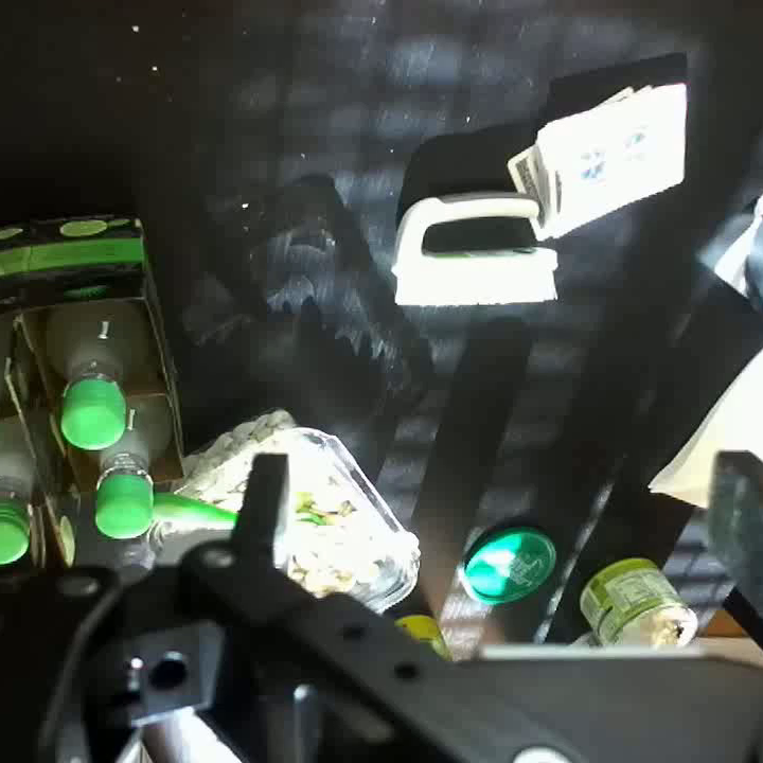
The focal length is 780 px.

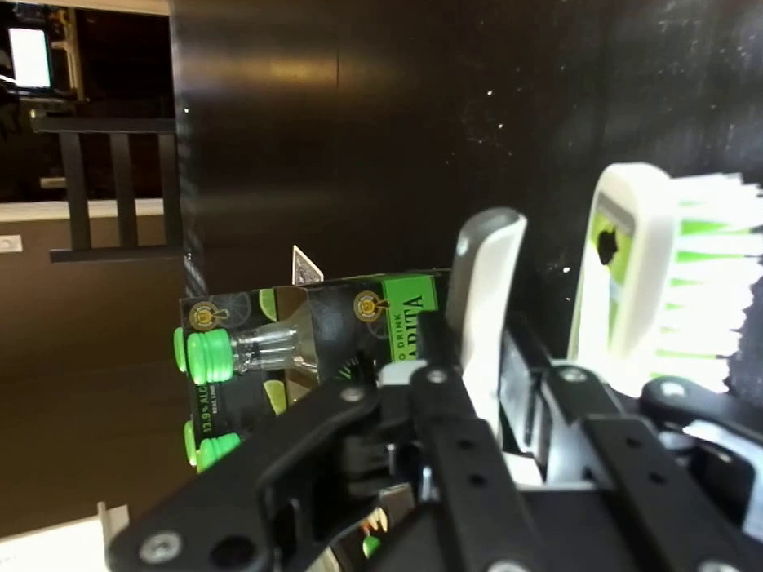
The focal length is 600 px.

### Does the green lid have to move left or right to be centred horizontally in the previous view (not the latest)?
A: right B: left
B

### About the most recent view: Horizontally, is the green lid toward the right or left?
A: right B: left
B

